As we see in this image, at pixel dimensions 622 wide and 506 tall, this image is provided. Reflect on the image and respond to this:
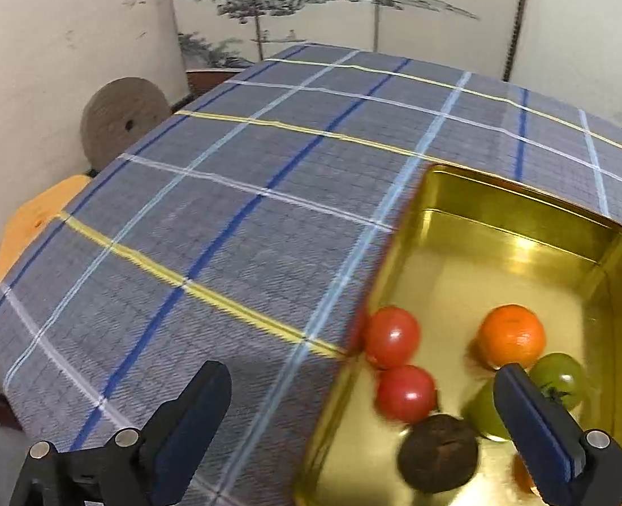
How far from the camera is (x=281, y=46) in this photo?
1.19m

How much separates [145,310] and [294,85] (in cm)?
37.7

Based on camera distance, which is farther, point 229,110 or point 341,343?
point 229,110

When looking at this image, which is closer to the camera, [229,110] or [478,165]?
[478,165]

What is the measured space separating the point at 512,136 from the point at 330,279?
297 millimetres

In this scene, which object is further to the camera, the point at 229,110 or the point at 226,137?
the point at 229,110

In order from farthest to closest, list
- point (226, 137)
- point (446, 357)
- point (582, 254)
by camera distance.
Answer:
point (226, 137) → point (582, 254) → point (446, 357)

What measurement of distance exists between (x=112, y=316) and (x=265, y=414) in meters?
0.14

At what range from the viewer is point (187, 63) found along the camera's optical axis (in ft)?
4.83

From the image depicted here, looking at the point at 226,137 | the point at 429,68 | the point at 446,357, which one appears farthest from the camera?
the point at 429,68

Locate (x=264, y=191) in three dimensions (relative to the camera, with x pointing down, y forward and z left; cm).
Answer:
(-5.4, 30.5, 4.2)

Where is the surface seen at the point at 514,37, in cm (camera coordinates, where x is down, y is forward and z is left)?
(-54.1, 62.1, -47.3)

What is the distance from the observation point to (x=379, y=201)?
284 millimetres

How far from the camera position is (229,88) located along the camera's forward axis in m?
0.48

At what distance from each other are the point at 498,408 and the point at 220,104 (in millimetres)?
475

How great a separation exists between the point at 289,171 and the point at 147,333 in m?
0.19

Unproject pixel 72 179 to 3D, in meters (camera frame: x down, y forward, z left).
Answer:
(-0.182, 0.690, 0.591)

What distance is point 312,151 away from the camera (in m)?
0.34

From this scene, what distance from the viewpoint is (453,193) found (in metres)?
0.24

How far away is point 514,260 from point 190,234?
26.0 cm

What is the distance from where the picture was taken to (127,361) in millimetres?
208

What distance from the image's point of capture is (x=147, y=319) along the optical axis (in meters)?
0.23

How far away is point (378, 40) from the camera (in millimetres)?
988
